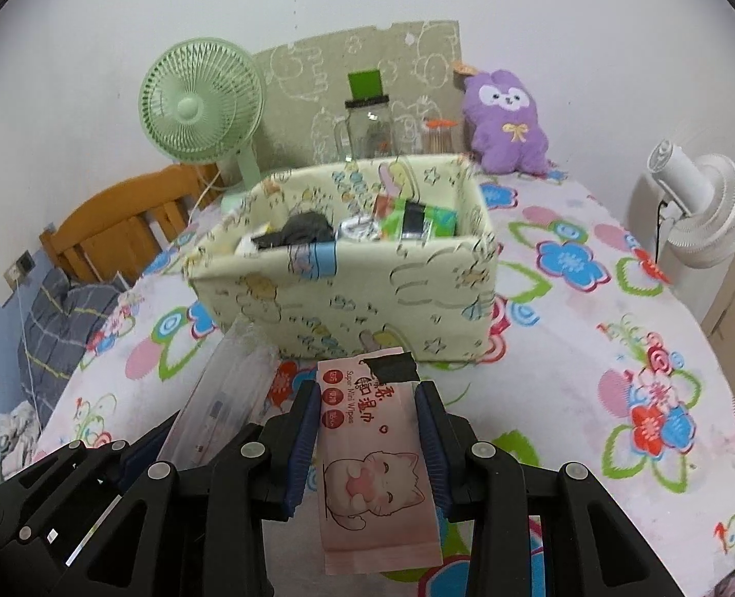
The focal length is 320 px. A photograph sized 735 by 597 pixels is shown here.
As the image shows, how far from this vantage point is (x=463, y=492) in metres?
0.065

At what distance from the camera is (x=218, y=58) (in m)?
0.310

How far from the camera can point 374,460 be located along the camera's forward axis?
0.102 meters

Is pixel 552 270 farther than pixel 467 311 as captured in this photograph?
Yes

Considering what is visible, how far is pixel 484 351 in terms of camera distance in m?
0.195

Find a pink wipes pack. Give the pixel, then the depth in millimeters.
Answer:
(376, 465), 100 millimeters

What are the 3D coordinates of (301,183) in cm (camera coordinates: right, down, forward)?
(-6.4, -11.2, 28.8)

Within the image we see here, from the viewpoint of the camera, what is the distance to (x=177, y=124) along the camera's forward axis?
0.359 metres

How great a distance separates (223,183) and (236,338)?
662 mm

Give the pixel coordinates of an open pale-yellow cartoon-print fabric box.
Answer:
[370,298]

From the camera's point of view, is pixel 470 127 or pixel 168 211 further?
pixel 168 211

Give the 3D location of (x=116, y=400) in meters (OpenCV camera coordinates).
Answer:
(-0.252, 0.099, 0.231)

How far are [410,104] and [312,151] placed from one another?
8.90 inches

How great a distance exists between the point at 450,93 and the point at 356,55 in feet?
0.637

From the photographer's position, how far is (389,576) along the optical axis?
0.374ft

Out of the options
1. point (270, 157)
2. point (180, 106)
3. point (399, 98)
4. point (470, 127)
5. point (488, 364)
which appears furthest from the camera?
point (270, 157)

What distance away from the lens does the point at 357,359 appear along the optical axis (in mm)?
136

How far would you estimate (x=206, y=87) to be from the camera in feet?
1.079

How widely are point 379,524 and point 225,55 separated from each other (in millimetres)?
516
